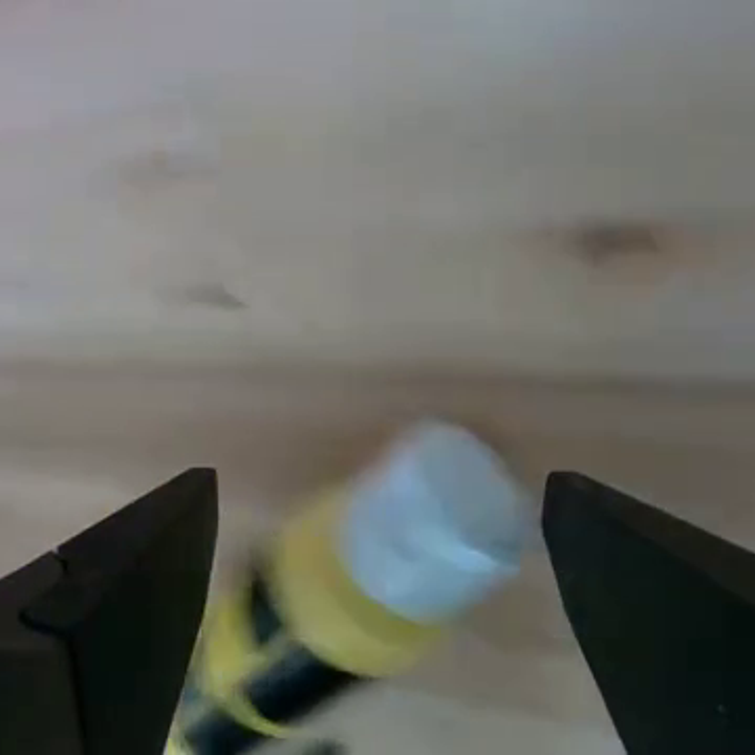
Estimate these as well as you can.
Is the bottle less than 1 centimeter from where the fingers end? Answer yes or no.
no

